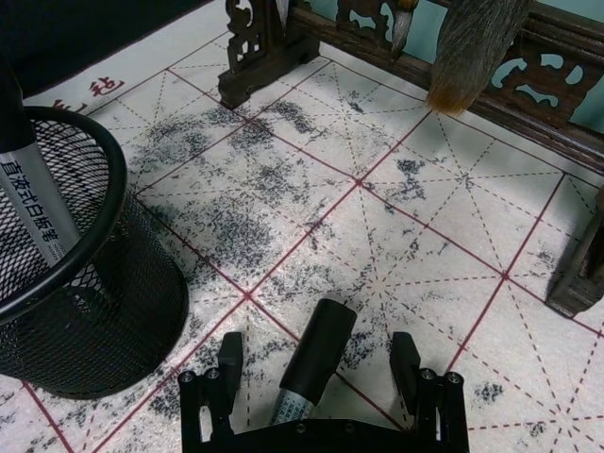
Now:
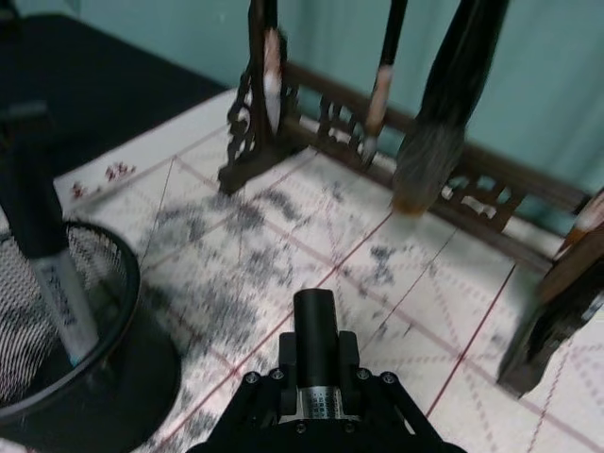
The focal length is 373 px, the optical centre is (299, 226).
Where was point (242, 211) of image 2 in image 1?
[247, 126]
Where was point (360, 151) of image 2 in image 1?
[390, 35]
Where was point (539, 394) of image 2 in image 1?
[594, 315]
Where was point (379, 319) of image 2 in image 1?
[410, 237]
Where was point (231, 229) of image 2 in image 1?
[237, 145]
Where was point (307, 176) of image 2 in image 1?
[320, 86]
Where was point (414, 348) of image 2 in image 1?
[451, 267]
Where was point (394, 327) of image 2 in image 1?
[427, 244]
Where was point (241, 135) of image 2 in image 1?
[243, 30]
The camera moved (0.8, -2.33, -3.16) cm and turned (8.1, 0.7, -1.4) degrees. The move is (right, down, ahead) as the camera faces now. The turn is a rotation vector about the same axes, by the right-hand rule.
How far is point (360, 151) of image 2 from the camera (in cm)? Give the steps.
Match in image 1: (390, 35)
Lens distortion: small
With the camera's turn undone = (390, 35) rotated by (-8.1, -0.7, 1.4) degrees = (384, 100)
Parallax in y = 100 − 151 = -51 px
Pixels from centre = 100 − 226 = -126 px
Depth = (focal length × move down − pixels from centre × move ahead) ÷ parallax = (373 × (-2.33) − (-126) × (-3.16)) ÷ (-51) = (-869.09 − 398.16) ÷ (-51) = -1267.25 ÷ (-51) = 24.8 cm
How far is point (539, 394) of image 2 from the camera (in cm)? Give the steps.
Match in image 1: (594, 315)
Lens distortion: small
With the camera's turn undone = (594, 315) rotated by (-8.1, -0.7, 1.4) degrees = (597, 379)
Parallax in x = 597 − 539 = 58 px
Pixels from centre = 597 − 299 = 298 px
Depth = (focal length × move right − pixels from centre × move ahead) ÷ parallax = (373 × 0.8 − 298 × (-3.16)) ÷ 58 = (298.4 − (-941.68)) ÷ 58 = 1240.08 ÷ 58 = 21.4 cm
